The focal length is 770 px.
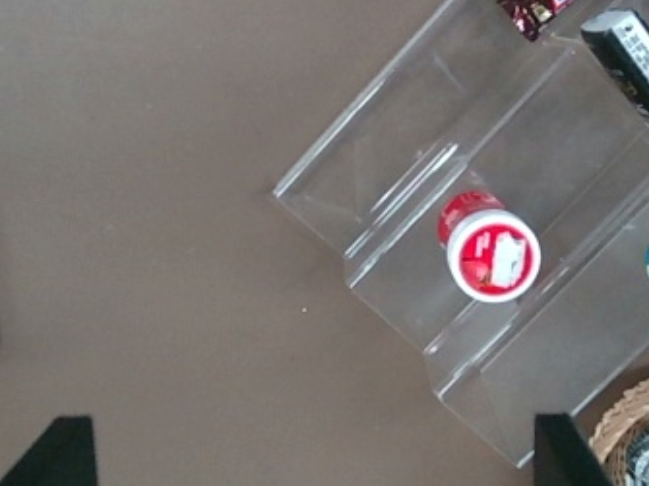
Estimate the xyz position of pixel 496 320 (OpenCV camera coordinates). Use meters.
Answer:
(0.122, 0.055, 0.547)

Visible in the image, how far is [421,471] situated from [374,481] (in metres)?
0.040

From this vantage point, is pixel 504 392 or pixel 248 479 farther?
pixel 248 479

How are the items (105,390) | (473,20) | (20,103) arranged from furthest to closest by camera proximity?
(105,390) > (20,103) > (473,20)

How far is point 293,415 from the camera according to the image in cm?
66.7

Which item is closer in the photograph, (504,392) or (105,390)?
(504,392)

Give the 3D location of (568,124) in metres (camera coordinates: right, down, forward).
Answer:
(0.189, -0.091, 0.581)

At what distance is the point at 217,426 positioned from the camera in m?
0.675

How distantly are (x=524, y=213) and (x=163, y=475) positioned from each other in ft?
1.234

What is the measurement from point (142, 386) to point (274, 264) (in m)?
0.155

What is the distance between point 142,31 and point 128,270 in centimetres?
19.3

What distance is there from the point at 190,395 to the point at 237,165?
0.201 m

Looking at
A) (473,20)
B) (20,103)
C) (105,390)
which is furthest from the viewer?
(105,390)

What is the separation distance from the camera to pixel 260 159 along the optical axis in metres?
0.612

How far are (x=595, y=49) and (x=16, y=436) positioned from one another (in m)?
0.564

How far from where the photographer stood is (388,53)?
1.909ft

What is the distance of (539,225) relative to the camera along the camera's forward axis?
60.2 cm

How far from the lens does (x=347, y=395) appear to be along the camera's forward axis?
25.92 inches

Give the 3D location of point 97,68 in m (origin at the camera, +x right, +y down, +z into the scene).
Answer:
(-0.177, -0.137, 0.602)

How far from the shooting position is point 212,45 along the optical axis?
59.0 centimetres

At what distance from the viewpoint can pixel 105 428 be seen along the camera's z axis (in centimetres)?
68.0

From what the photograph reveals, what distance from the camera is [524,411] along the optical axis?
22.46 inches

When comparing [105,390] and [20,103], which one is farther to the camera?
[105,390]
